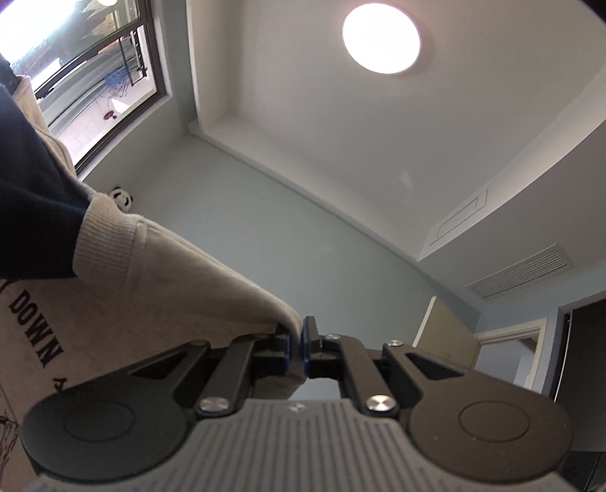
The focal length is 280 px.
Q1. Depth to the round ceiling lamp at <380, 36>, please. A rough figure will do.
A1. 1.15 m

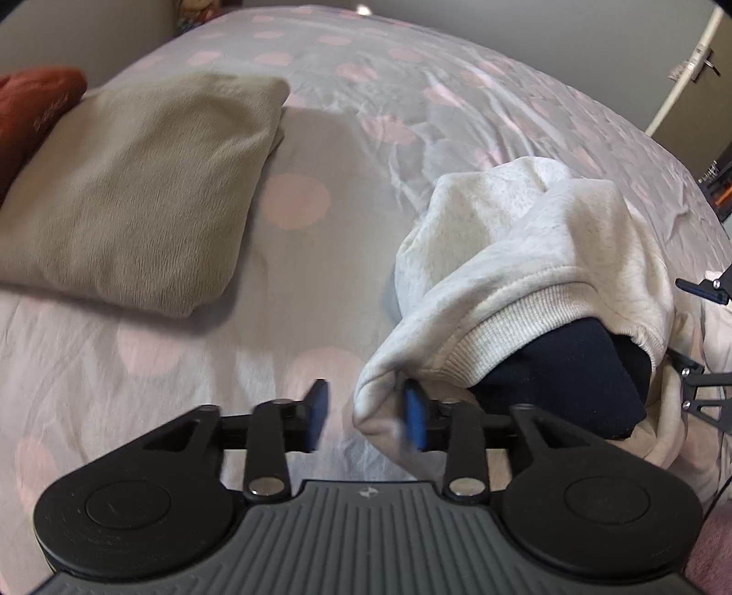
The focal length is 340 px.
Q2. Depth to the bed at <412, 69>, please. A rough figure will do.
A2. 0.50 m

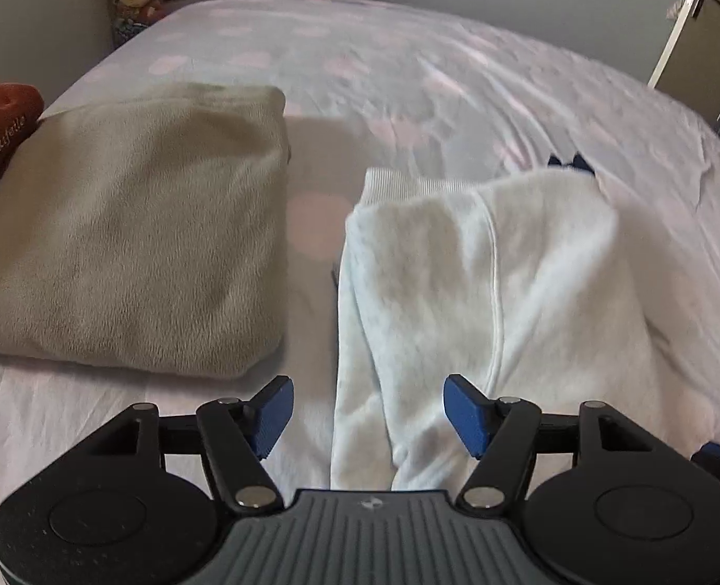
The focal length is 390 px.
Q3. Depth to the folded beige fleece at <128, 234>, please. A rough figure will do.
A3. 0.23 m

